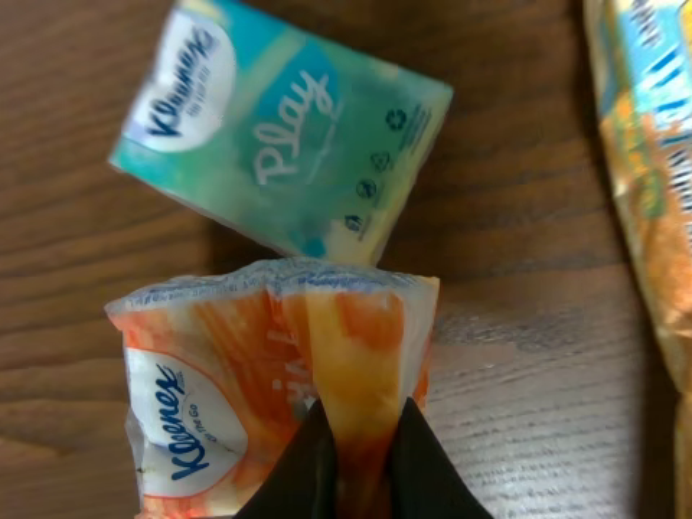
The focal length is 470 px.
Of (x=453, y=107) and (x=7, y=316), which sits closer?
(x=453, y=107)

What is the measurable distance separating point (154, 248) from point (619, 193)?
13.5cm

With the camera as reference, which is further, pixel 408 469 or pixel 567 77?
pixel 567 77

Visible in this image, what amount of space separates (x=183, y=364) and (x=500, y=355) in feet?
0.279

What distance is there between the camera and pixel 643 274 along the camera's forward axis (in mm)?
112

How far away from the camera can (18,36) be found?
156mm

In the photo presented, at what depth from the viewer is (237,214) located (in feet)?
0.402

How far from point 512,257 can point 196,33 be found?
101 millimetres

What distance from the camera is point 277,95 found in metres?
0.119

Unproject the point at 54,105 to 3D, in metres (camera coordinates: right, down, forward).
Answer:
(-0.096, -0.051, 0.155)

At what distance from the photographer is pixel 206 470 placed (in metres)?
0.105

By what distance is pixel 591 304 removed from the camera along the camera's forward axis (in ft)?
0.415

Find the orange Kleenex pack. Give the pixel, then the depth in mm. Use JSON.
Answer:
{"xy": [237, 375], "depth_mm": 102}

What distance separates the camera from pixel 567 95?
0.408 ft

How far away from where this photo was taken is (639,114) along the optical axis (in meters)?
0.103

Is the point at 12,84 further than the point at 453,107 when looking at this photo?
Yes

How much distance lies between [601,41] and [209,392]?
0.122 meters

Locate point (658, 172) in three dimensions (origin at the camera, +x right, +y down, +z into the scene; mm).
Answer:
(70, -20, 103)
